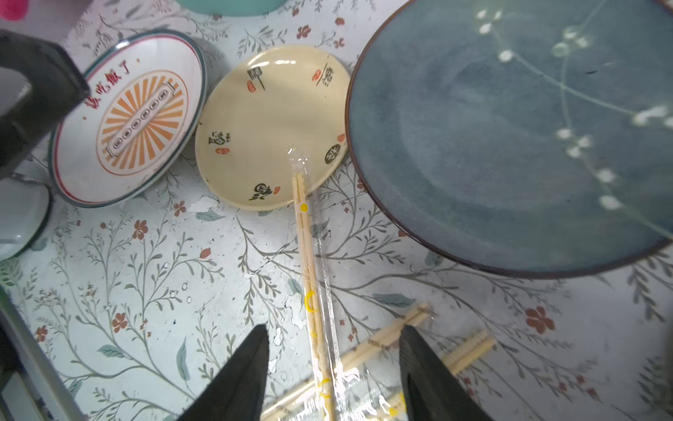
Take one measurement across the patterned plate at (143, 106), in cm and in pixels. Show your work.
Physical size ≈ 19.8 cm
Opposite edges: (84, 206), (175, 32)
Apparent size = √((175 − 84)² + (206 − 32)²) = 196 px
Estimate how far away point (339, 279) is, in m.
0.17
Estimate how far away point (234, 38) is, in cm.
27.4
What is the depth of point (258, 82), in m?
0.24
